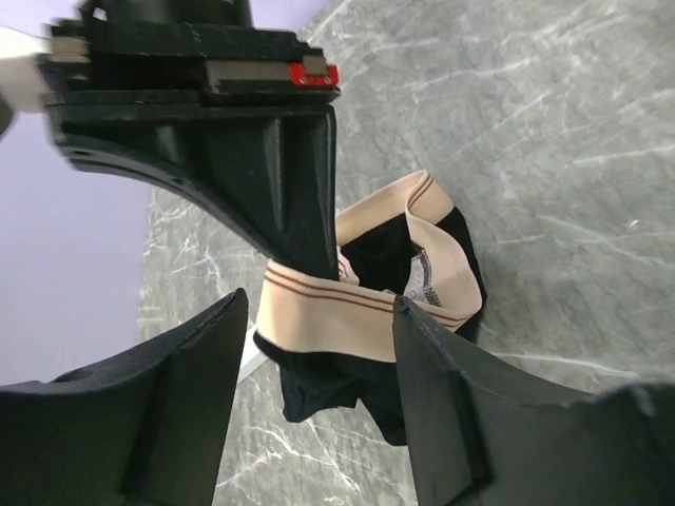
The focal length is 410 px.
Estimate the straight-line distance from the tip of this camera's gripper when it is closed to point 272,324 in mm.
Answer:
39

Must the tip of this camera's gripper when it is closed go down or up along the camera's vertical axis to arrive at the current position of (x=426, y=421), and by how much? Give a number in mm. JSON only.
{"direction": "down", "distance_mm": 20}

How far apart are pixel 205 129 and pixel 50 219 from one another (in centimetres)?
59.3

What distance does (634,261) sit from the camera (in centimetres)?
22.7

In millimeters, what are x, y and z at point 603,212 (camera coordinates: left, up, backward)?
(-160, 26, -244)

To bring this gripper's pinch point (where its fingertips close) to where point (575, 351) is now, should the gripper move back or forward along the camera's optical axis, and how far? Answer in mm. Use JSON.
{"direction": "forward", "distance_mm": 86}

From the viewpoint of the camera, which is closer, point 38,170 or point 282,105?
point 282,105

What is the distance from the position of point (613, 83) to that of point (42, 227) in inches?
27.56

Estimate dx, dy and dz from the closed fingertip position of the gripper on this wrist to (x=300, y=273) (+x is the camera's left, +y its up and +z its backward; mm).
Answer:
(9, 10, -25)

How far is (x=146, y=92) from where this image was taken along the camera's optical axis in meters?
0.137

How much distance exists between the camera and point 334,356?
0.198 m

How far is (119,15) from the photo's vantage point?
14.2 cm

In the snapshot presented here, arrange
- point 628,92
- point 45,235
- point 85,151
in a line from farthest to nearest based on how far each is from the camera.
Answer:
point 45,235
point 628,92
point 85,151

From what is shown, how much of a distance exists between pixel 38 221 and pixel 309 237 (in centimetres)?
60.0

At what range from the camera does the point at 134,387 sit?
0.069m

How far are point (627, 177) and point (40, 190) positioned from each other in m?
0.726

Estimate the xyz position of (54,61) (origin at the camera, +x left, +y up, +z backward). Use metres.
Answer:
(0.080, 0.055, -0.116)

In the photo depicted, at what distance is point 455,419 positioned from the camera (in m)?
0.073

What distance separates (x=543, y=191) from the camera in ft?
0.892

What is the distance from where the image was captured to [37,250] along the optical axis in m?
0.584

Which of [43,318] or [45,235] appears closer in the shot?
[43,318]

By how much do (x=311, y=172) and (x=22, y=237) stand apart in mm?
588

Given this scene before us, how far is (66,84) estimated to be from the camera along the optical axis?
0.421 feet

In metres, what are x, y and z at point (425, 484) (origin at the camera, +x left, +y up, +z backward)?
(-0.021, -0.054, -0.096)

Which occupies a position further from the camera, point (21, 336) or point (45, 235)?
point (45, 235)

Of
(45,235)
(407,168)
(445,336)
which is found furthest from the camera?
(45,235)

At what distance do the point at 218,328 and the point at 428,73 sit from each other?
1.098 feet
